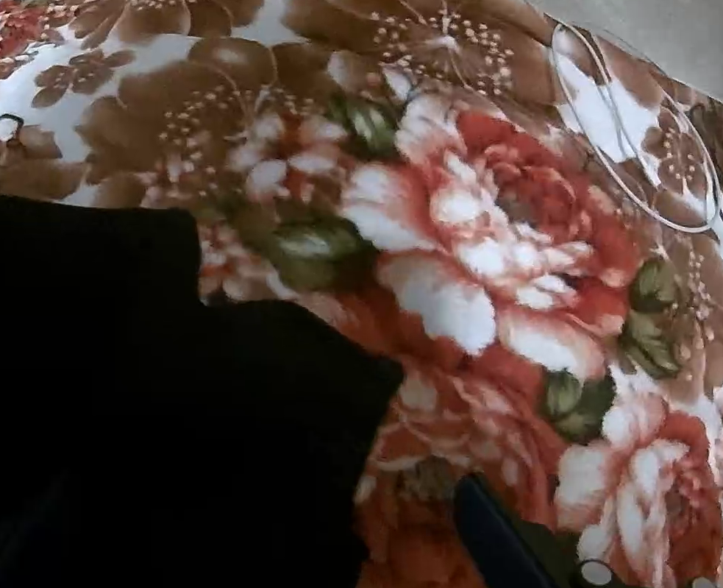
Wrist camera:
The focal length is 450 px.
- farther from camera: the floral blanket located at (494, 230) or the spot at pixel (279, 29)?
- Probably the spot at pixel (279, 29).
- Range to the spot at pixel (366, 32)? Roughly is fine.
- 0.30 m, roughly.
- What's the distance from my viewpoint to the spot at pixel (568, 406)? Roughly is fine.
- It's about 0.20 m away.
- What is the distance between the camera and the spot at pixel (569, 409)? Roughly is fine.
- Somewhere near 0.20 m.
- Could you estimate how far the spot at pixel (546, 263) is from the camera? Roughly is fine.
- Somewhere near 0.24 m.
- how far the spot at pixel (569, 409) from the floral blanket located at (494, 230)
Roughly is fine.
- That's roughly 0.10 m.
